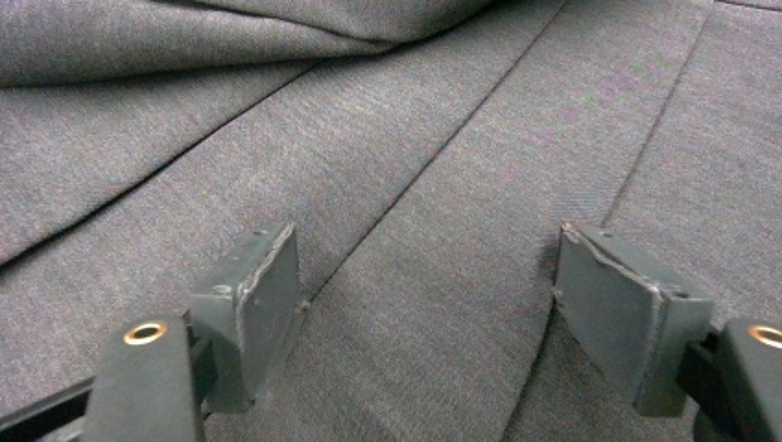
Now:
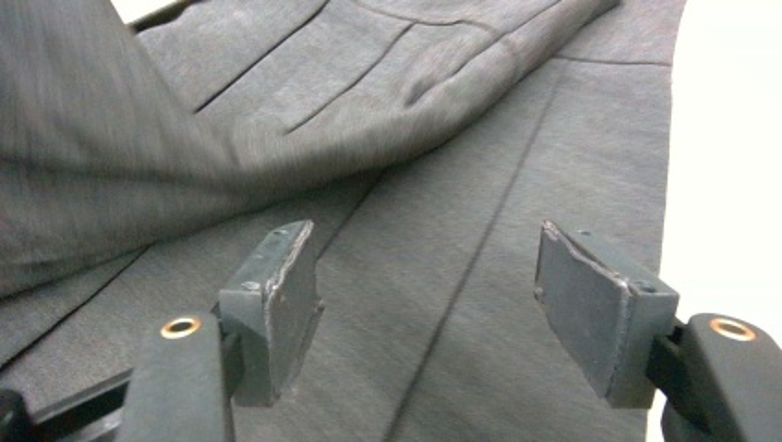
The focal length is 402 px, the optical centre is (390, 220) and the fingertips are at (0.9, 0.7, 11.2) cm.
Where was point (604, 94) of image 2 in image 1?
[765, 48]
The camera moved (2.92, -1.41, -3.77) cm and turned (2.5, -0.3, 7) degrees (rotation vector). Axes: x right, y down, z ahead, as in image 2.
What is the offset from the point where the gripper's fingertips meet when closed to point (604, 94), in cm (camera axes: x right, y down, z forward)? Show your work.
Same point in image 1: (765, 48)
Lens distortion: small
Corrected for the turn = (765, 48) rotated by (-2.5, 0.3, -7) degrees = (739, 24)
Shift in x = 739 - 604 = 135 px
Pixels from centre = 739 - 390 = 349 px
Depth = (focal length * move right - pixels from centre * move ahead) / shift = (402 * 2.92 - 349 * (-3.77)) / 135 = (1173.84 - (-1315.73)) / 135 = 2489.57 / 135 = 18.4 cm
Right of the camera = (x - centre x) * depth / focal length = (604 - 390) * 18.4 / 402 = 9.8 cm
Down from the camera = (y - centre y) * depth / focal length = (94 - 220) * 18.4 / 402 = -5.8 cm
Offset = (right, down, depth) - fingertips = (9.8, -5.8, 18.4) - (0.9, 0.7, 11.2) = (8.9, -6.5, 7.2) cm
Between the fingers? no
